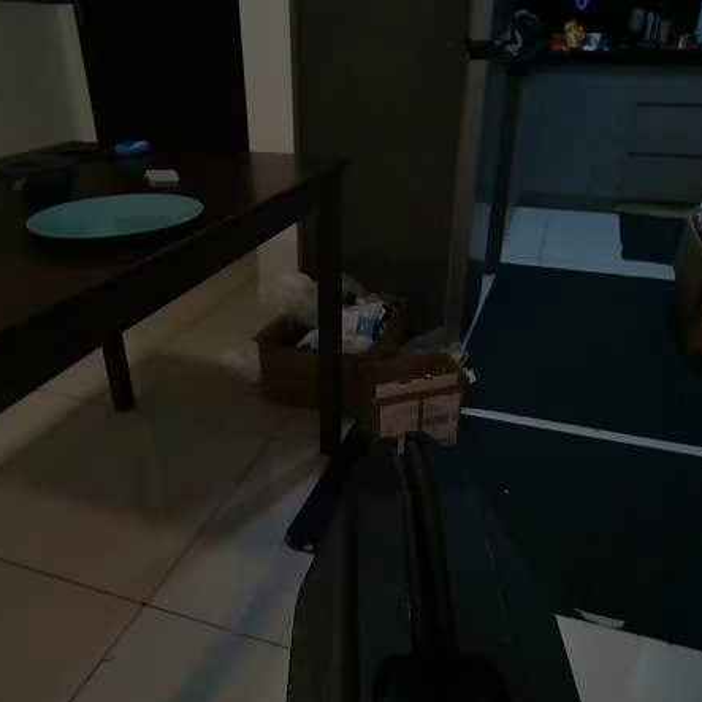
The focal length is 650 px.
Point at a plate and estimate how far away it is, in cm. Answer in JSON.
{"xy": [102, 217], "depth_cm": 84.2}
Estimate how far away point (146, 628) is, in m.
1.083
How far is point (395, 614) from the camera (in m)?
0.069
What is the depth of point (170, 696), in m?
0.968
